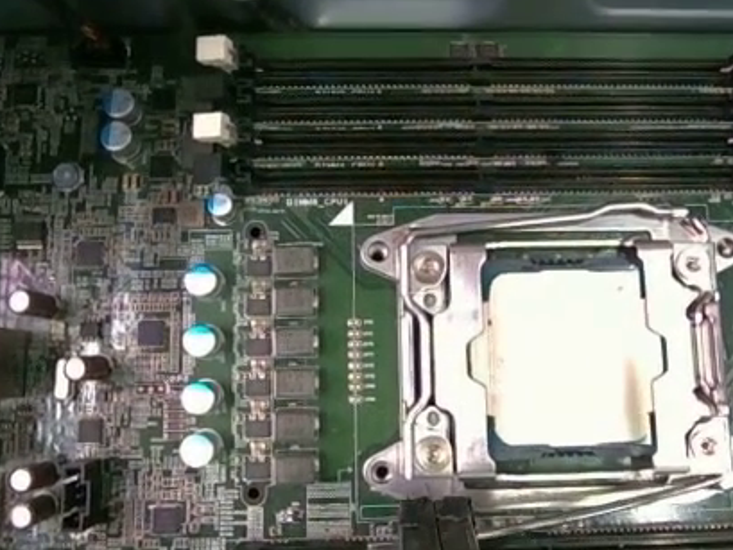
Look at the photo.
Q: Report the depth value at the cpu at (569, 352). [meters]
A: 0.179m.
Q: Say how far the surface at (624, 131) is from the cpu at (569, 352). [meters]
A: 0.064m.
Q: What's the z-distance of the surface at (499, 366) from the camera in meters?
A: 0.179m.
Q: What's the distance from my viewpoint to the surface at (651, 183) in meters?
A: 0.190m.
Q: depth from camera for the surface at (284, 400)
[meters]
A: 0.184m.
Q: Depth reading at the surface at (20, 475) in meters?
A: 0.170m.
Q: Estimate the distance between the camera and the surface at (253, 482). [meters]
A: 0.182m.
Q: So how far away from us is the surface at (543, 475) in this picture in meters?
A: 0.176m.
